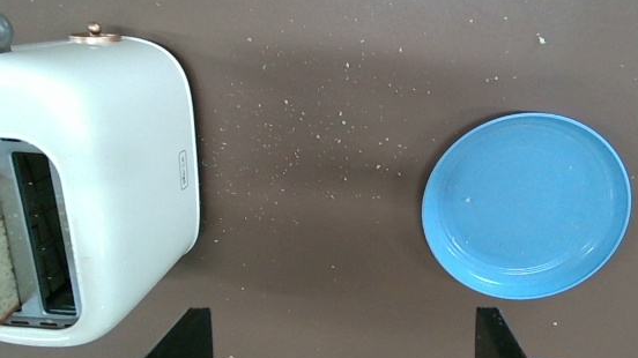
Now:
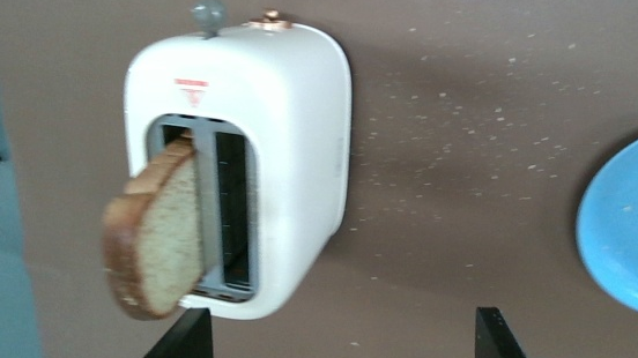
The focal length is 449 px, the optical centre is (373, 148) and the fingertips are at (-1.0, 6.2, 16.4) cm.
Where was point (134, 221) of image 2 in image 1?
out of view
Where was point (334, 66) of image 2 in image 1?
[165, 78]
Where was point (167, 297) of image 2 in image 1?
out of view
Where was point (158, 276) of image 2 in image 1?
out of view
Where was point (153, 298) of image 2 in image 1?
out of view
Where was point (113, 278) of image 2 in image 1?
out of view
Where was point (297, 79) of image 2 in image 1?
[103, 93]
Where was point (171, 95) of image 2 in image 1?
out of view
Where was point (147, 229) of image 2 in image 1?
out of view
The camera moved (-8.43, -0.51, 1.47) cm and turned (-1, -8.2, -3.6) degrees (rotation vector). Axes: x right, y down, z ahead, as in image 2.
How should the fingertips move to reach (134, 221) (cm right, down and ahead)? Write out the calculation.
Match in image 1: out of view, so can't triangulate
Depth ~ 26.4 cm
Right of the camera = (x - centre x) * depth / focal length = (134 - 373) * 26.4 / 449 = -14.1 cm
Down from the camera = (y - centre y) * depth / focal length = (221 - 148) * 26.4 / 449 = 4.3 cm
From the fingertips = (right, down, depth) - fingertips = (-14.1, 4.3, 26.4) - (-1.0, 6.2, 16.4) = (-13.1, -1.9, 10.0) cm
Is that point where the fingertips would close? no
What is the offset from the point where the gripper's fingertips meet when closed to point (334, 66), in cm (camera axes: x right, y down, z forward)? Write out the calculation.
Match in image 1: (165, 78)
Lens distortion: small
With the camera's turn undone = (165, 78) rotated by (1, 8.2, 3.6) degrees = (243, 63)
Parallax in x = 243 - 334 = -91 px
Pixels from centre = 243 - 373 = -130 px
Depth = (focal length * move right - pixels from centre * move ahead) / parallax = (449 * (-8.43) - (-130) * 1.47) / (-91) = (-3785.07 - (-191.1)) / (-91) = -3593.97 / (-91) = 39.5 cm
Right of the camera = (x - centre x) * depth / focal length = (334 - 373) * 39.5 / 449 = -3.4 cm
Down from the camera = (y - centre y) * depth / focal length = (66 - 148) * 39.5 / 449 = -7.2 cm
From the fingertips = (right, down, depth) - fingertips = (-3.4, -7.2, 39.5) - (-1.0, 6.2, 16.4) = (-2.4, -13.4, 23.1) cm
Is that point where the fingertips would close? no
